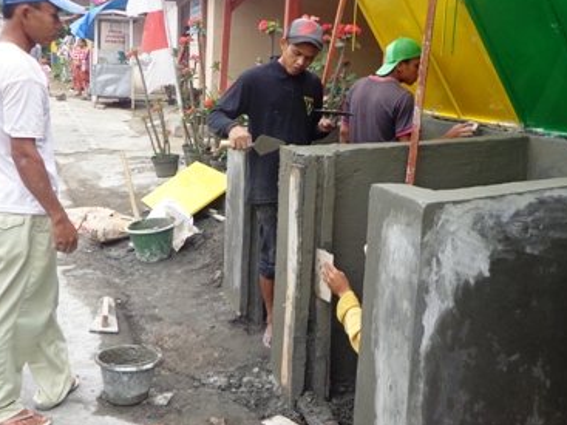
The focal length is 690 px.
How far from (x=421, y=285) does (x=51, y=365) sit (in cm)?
203

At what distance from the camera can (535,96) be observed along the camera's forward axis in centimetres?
401

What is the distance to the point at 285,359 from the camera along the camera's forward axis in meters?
3.55

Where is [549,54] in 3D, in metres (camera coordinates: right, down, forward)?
(1.41, -0.84, 3.57)

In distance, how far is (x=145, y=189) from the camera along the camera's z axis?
28.1 feet

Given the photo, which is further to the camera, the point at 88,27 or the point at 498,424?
the point at 88,27

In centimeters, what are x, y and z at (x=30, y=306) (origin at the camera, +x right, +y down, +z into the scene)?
(-116, 43, 328)

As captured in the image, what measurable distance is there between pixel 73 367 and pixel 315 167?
1781 mm

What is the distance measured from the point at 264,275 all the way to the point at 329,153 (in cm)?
125

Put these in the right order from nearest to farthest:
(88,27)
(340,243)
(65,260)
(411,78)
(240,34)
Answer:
1. (340,243)
2. (411,78)
3. (65,260)
4. (240,34)
5. (88,27)

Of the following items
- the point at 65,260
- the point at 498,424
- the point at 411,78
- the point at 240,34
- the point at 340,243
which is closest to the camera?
the point at 498,424

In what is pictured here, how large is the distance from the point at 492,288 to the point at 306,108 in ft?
6.74

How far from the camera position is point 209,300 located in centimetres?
512

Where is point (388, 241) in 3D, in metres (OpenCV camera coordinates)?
(0.38, 0.10, 2.49)

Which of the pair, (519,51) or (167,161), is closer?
(519,51)

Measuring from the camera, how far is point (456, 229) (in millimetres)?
2315

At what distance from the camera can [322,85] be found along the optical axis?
4.32 metres

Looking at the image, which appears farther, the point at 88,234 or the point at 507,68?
the point at 88,234

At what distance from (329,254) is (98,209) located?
3954 mm

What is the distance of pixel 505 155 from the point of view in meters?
4.07

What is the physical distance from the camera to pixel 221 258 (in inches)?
228

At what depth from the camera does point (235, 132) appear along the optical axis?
3889mm

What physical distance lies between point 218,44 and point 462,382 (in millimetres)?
11614
